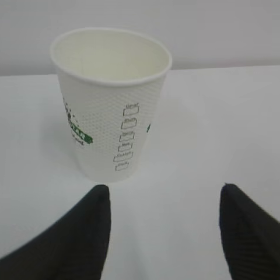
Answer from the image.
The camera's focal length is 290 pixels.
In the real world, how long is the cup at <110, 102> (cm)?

11.6 cm

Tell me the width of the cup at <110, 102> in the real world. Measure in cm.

7.3 cm

